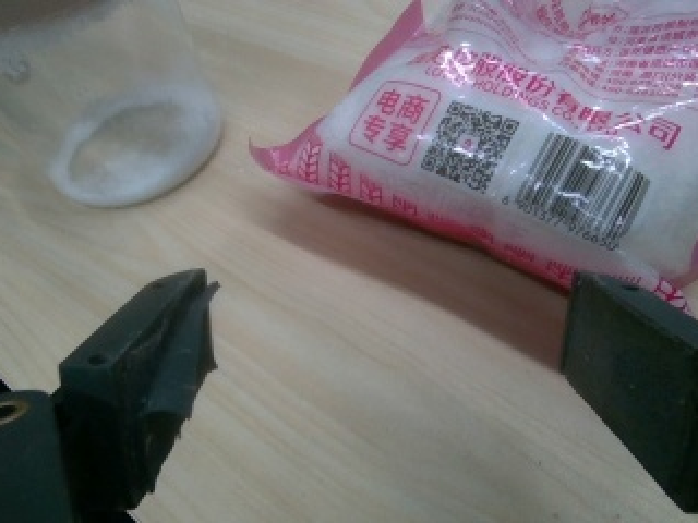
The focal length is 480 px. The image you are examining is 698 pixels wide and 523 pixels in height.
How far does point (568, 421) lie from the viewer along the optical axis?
0.422 ft

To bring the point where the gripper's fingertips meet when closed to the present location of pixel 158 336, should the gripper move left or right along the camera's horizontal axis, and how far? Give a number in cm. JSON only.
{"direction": "left", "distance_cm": 3.7}

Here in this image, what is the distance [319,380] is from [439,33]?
0.118m

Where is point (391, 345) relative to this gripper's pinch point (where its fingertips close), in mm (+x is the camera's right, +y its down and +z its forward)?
(6, 19, 35)

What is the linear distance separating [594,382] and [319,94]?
0.602 ft

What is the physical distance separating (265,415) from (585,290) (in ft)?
0.309

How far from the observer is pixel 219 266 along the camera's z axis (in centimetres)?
17.2

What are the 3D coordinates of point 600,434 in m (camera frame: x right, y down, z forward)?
(0.067, 0.046, 0.126)

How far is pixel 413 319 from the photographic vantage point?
15.2 centimetres

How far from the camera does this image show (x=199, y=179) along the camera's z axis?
20.0 cm

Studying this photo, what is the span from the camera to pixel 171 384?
0.241 ft

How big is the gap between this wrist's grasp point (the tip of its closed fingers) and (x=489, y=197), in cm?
4.4

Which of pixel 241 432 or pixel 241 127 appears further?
pixel 241 127

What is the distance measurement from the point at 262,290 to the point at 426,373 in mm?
62

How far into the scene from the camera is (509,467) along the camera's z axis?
12.4 centimetres

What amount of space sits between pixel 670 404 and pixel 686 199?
78 millimetres

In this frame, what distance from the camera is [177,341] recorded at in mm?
80

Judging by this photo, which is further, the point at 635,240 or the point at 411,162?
the point at 411,162

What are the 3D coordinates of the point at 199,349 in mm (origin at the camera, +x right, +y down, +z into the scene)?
(-26, 15, 82)

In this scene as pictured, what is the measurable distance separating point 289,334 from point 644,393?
0.103m

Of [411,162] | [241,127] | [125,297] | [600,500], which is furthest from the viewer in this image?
[241,127]

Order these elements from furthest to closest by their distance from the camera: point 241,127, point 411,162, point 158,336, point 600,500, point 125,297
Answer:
point 241,127 > point 125,297 > point 411,162 > point 600,500 > point 158,336

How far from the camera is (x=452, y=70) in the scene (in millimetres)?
143

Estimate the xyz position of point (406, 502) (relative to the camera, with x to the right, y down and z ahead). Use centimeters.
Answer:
(1.5, 6.2, 12.1)

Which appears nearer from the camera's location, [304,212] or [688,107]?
[688,107]

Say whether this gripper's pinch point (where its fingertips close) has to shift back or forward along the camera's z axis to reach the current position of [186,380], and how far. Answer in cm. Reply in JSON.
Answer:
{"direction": "back", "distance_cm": 3.7}

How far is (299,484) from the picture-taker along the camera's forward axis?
12.6 cm
